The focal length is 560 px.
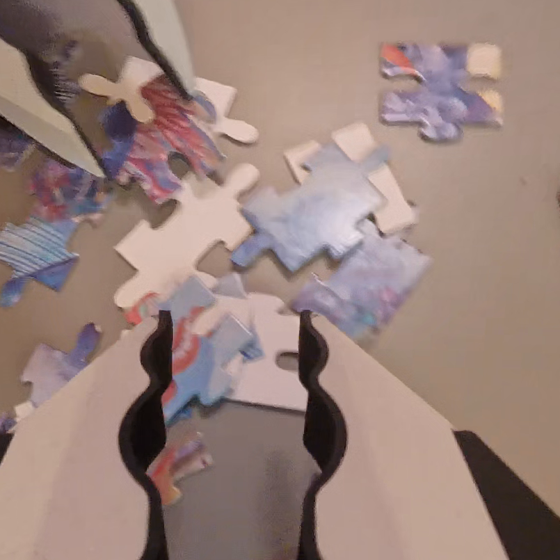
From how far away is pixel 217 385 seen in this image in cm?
20.1

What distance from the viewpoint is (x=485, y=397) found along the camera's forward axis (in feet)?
0.68

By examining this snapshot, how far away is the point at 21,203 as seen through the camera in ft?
0.75

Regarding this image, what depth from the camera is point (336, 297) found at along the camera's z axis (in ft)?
0.72

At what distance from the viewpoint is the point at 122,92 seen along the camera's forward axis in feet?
0.80

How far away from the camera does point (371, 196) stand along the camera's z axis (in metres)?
0.23

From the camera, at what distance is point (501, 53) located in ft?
0.83

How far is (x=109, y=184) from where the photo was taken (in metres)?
0.23

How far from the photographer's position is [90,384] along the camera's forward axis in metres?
0.10

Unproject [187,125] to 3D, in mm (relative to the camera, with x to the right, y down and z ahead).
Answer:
(-39, -60, 241)
